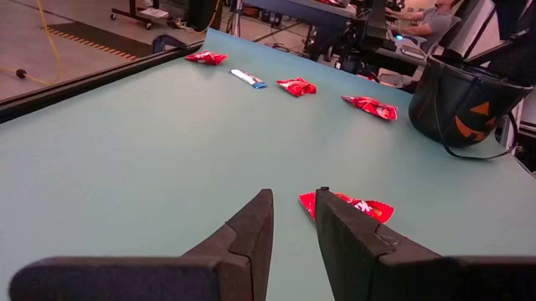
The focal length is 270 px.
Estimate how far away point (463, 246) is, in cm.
29.8
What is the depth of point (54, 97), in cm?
35.1
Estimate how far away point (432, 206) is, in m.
0.346
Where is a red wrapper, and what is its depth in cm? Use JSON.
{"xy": [382, 109], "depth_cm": 56.5}
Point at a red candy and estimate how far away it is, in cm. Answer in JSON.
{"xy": [207, 58], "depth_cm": 60.0}
